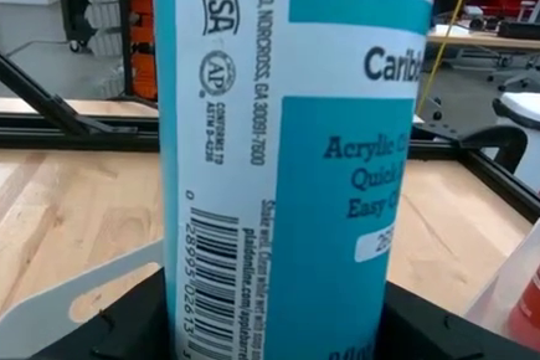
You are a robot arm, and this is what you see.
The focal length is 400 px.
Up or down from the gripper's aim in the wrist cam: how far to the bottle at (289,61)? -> Jog 5.6 cm up.
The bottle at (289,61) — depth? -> 5.6 cm or so.
